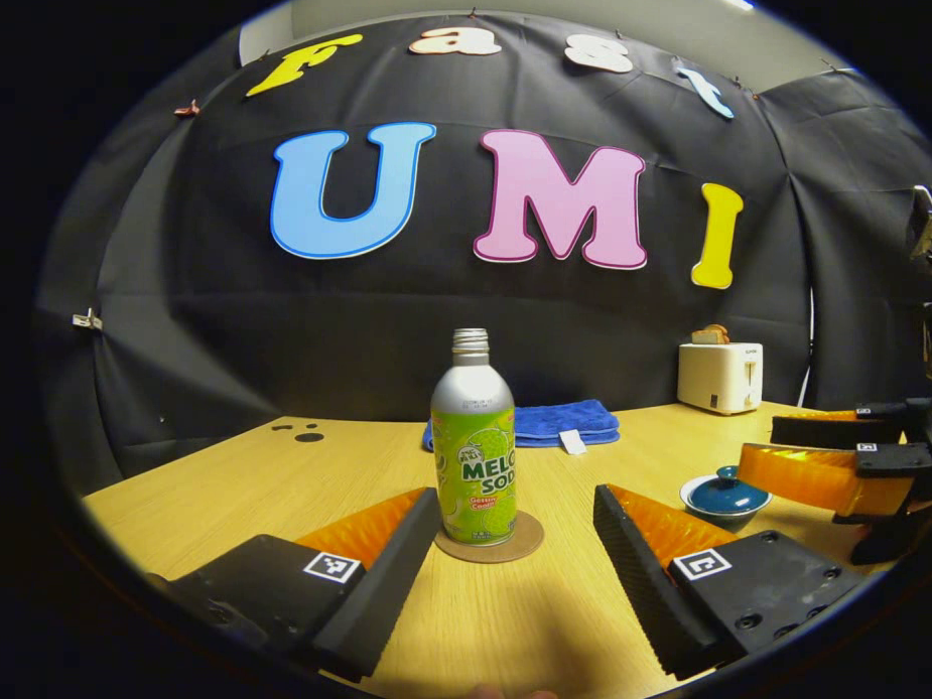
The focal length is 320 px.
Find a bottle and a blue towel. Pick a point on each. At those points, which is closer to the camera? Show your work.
Bottle: pixel (472, 404), depth ≈ 18.8 cm
Blue towel: pixel (543, 419), depth ≈ 51.8 cm
Compare the depths: 18.8 < 51.8
Closer: bottle
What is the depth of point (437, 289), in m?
0.485
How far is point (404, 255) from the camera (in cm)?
46.1
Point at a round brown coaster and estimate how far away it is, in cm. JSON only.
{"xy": [521, 545], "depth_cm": 20.6}
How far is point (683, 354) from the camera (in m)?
0.630
